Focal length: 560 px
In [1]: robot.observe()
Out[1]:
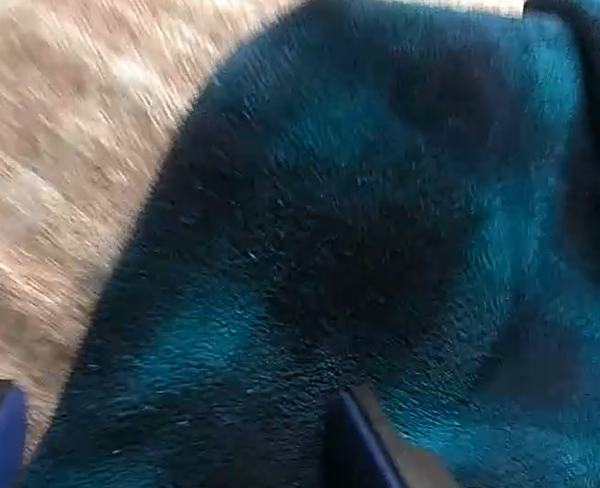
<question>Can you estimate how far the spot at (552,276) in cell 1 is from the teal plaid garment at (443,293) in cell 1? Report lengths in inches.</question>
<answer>The distance is about 1.3 in.</answer>
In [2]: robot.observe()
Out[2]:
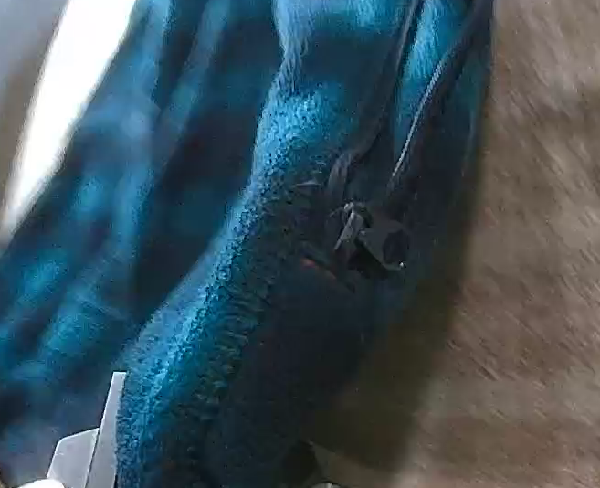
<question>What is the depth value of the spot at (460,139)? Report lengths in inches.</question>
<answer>Around 5.0 in.</answer>
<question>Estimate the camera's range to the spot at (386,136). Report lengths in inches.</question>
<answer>About 4.6 in.</answer>
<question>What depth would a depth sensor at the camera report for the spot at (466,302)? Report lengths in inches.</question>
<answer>5.8 in, roughly.</answer>
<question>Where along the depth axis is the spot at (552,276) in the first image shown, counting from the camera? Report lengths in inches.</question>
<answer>5.0 in.</answer>
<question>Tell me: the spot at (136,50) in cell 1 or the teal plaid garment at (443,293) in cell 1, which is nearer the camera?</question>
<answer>The closer one is the teal plaid garment at (443,293) in cell 1.</answer>
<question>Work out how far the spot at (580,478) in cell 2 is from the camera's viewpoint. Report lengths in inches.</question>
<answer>About 4.3 in from the camera.</answer>
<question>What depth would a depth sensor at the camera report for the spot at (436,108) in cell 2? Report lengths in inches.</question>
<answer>It's roughly 4.8 in from the lens.</answer>
